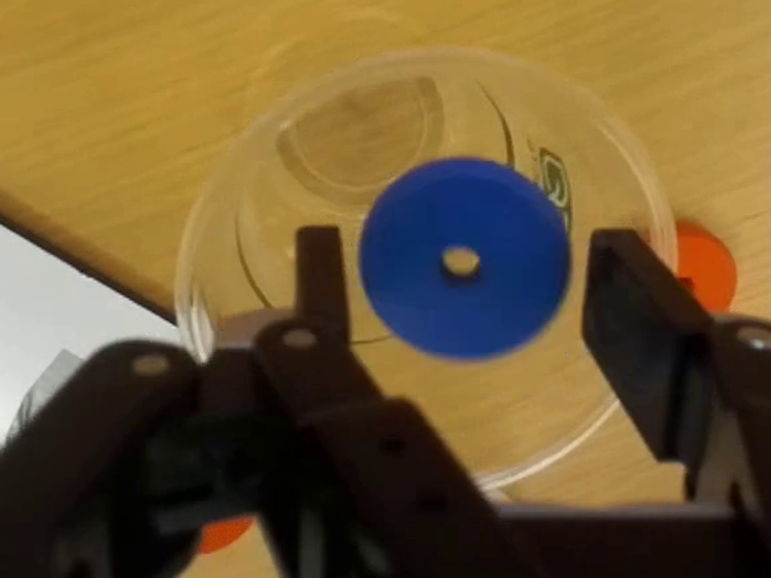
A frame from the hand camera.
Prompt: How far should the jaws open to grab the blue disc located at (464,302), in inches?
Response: Just about 1.4 in.

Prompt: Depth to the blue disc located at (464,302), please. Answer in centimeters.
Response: I'd estimate 16.1 cm.

